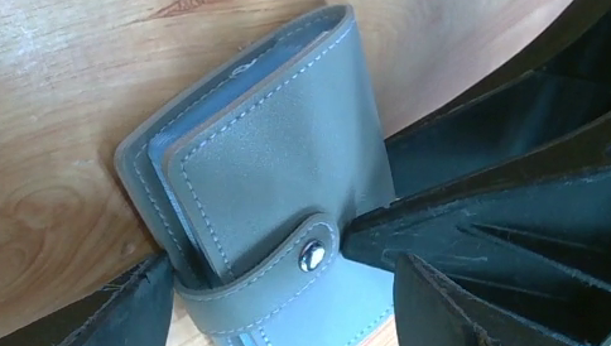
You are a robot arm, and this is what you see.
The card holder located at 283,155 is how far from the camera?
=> 14.4cm
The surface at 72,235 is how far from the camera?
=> 12.8cm
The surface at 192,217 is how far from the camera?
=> 13.1cm
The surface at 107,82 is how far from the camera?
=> 12.4cm
